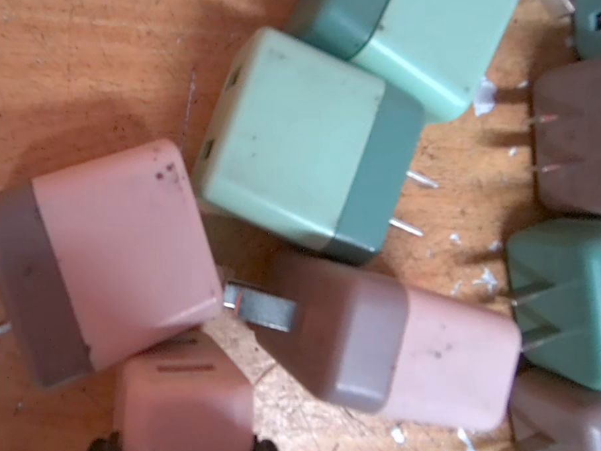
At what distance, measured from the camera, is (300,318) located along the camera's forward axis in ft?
0.315

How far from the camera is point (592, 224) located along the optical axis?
13.7cm

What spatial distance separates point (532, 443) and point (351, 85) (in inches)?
4.31

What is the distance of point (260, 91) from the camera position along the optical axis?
0.269 ft

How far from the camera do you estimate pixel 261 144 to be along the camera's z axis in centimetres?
8.3

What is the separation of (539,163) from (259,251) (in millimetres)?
81

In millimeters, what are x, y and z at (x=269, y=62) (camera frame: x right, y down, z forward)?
(-6, -28, 82)

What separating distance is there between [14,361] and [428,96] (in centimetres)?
10.3

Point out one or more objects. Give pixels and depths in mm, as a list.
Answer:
- pink plug [182, 415]: 74 mm

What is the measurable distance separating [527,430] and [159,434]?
0.114 meters

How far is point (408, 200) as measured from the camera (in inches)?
4.90

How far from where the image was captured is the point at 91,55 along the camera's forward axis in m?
0.086

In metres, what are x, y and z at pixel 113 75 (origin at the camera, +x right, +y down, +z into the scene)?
(-0.040, -0.030, 0.088)

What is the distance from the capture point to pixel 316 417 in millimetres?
121

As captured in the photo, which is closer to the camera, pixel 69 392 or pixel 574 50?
pixel 69 392

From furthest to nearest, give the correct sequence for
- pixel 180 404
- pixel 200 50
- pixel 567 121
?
1. pixel 567 121
2. pixel 200 50
3. pixel 180 404

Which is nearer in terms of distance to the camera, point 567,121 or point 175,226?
point 175,226

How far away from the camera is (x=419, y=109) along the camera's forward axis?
9.8cm
